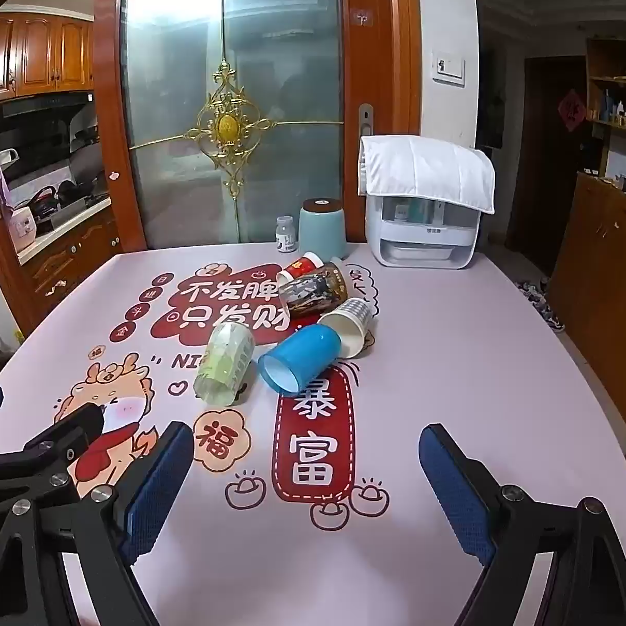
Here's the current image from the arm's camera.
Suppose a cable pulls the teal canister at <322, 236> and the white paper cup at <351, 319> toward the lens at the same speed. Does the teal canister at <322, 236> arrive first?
No.
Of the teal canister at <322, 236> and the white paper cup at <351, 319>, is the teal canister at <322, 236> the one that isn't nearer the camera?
Yes.
